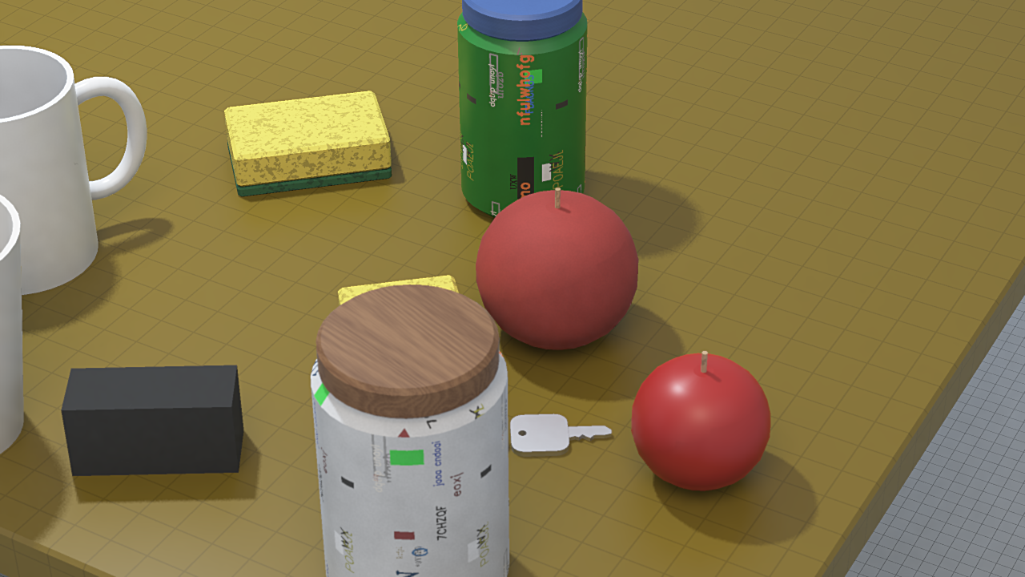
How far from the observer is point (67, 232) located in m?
1.07

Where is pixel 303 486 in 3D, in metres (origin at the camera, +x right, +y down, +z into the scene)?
(-0.094, 0.089, 0.953)

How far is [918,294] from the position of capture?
1070 mm

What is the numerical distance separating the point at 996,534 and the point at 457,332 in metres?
1.14

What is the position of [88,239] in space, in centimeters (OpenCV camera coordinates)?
(-22.0, -2.5, 108.9)

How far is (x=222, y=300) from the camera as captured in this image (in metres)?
1.07

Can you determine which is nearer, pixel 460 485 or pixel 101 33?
pixel 460 485

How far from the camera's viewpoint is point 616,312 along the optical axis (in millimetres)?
1007

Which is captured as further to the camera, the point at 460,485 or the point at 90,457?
the point at 90,457

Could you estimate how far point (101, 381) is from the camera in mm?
953

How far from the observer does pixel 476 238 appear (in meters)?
1.11

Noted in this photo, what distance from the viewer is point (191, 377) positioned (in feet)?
3.14

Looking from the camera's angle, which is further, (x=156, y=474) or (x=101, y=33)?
(x=101, y=33)

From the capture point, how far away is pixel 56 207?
1057mm

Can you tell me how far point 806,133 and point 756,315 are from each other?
180 millimetres

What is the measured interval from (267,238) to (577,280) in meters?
0.21

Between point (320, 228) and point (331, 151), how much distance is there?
1.86 inches
